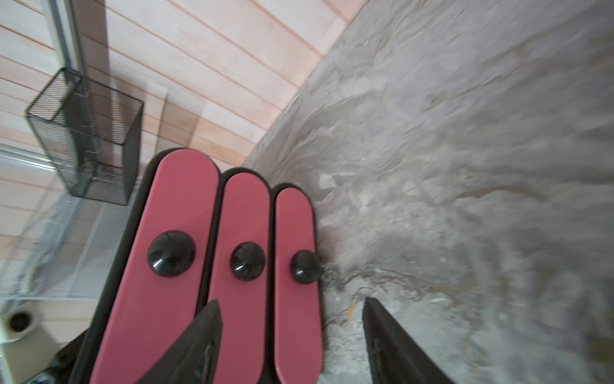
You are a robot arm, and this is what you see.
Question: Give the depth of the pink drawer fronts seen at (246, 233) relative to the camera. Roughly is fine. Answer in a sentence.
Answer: Measured from the camera, the pink drawer fronts seen at (246, 233) is 8 inches away.

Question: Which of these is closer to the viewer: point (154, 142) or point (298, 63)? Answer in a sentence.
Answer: Of point (154, 142) and point (298, 63), the shallower in depth is point (298, 63).

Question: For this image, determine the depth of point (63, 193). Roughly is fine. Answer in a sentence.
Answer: The z-distance from the camera to point (63, 193) is 24 inches.

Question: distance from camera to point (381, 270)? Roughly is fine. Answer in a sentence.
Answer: The camera is separated from point (381, 270) by 7 inches.

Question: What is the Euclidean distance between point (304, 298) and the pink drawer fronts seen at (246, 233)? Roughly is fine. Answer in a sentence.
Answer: The Euclidean distance from point (304, 298) to the pink drawer fronts seen at (246, 233) measures 3 inches.

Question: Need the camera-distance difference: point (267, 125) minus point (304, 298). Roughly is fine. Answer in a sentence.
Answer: The extra depth of point (267, 125) over point (304, 298) is 14 inches.

